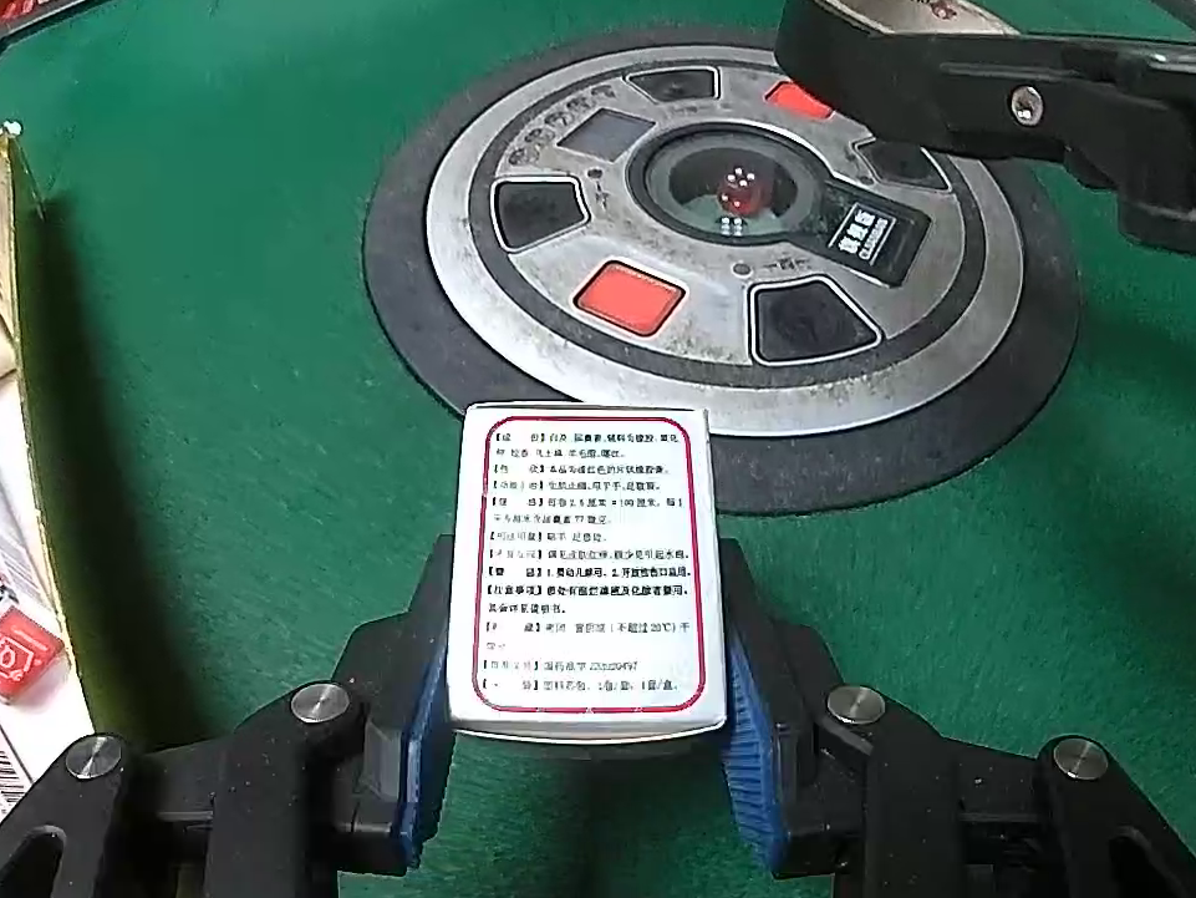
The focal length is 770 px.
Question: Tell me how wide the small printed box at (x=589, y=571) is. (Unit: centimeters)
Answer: ~3.4 centimeters.

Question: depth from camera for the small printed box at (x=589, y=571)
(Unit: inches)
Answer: ~3.7 inches.

